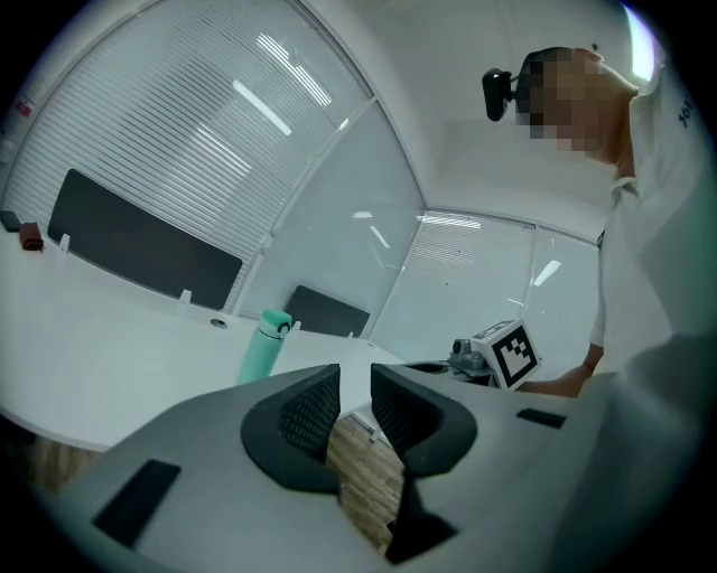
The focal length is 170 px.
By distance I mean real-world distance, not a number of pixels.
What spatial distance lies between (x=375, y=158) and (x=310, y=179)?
22.93 inches

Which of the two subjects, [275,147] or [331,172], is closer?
[275,147]

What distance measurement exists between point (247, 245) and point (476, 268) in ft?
5.537

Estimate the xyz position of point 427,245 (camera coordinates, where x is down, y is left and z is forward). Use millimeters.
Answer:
(-391, -725, 1663)

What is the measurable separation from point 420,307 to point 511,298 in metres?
0.790

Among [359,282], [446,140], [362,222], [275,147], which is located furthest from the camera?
[446,140]

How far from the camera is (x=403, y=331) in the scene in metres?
1.507

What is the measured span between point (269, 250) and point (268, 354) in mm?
578

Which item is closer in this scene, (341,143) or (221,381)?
(221,381)

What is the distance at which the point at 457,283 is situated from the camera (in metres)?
1.388

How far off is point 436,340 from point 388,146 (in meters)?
1.638

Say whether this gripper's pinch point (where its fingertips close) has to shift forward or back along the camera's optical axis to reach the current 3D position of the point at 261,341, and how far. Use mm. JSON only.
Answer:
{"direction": "forward", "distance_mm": 166}

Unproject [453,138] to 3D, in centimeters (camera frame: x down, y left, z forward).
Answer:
(-220.5, -144.9, 188.9)

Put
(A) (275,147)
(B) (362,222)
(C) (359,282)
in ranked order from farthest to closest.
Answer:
(C) (359,282), (B) (362,222), (A) (275,147)

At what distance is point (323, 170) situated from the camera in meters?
0.797

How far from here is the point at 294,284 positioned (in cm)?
87.8

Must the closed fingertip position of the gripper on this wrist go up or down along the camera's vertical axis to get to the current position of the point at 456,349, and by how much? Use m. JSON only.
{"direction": "down", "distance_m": 0.040}

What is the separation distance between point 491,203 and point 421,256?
96.3cm

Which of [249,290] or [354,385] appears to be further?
[249,290]

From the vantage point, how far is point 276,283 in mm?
799

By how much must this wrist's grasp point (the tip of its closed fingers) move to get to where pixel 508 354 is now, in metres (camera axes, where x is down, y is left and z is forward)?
(0.027, -0.162, 0.035)

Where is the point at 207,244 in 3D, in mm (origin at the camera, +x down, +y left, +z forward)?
(-142, 548, 493)

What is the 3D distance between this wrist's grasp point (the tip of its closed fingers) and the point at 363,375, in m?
0.758

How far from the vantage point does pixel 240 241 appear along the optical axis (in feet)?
2.019

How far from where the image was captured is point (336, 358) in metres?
0.812

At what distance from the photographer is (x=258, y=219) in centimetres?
64.8

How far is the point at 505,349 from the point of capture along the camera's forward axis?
14.8 centimetres
